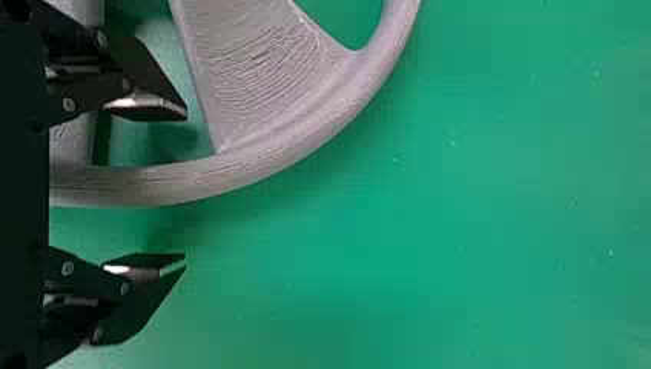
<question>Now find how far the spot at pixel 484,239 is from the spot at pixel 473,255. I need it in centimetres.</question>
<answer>1.6 cm</answer>
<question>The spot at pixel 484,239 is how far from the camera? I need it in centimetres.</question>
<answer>26.1 cm</answer>
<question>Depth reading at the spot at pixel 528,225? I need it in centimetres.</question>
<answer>26.8 cm</answer>
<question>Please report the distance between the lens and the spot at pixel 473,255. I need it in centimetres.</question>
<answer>25.9 cm</answer>
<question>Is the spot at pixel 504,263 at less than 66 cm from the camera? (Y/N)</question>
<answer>Y</answer>
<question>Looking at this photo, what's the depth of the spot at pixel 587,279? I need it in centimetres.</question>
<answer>27.9 cm</answer>
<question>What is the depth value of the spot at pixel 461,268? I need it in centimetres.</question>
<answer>25.7 cm</answer>
